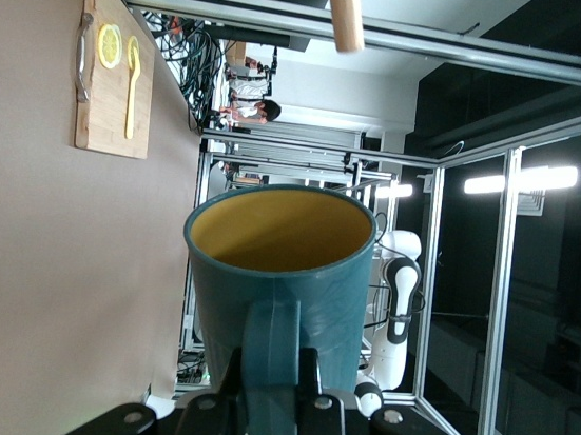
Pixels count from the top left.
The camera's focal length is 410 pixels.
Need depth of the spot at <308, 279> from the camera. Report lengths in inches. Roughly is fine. Maybe 5 in.
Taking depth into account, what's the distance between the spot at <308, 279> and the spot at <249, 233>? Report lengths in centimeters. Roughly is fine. Roughly 7 cm.
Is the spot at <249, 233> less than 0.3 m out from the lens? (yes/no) yes
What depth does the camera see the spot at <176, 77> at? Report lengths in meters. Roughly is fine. About 1.26 m.
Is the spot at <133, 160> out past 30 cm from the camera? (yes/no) yes
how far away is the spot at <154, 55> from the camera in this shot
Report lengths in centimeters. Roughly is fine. Somewhere near 88 cm.
